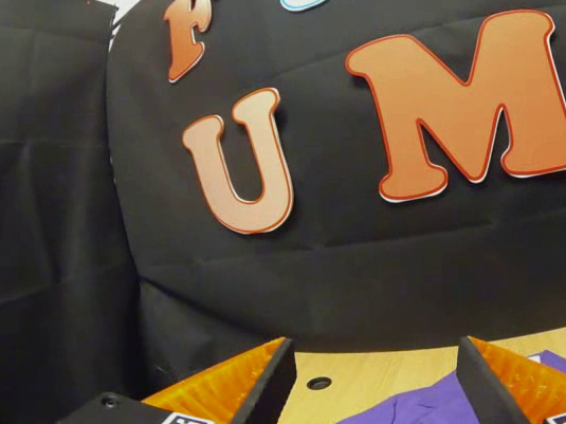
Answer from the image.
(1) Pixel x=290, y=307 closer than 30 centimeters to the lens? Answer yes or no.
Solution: no
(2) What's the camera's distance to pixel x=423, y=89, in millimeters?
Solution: 501
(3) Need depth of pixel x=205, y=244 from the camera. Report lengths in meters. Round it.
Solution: 0.88
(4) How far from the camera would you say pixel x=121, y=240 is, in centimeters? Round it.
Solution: 101
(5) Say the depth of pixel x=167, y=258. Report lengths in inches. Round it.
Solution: 38
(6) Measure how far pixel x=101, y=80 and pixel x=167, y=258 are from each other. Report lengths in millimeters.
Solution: 727
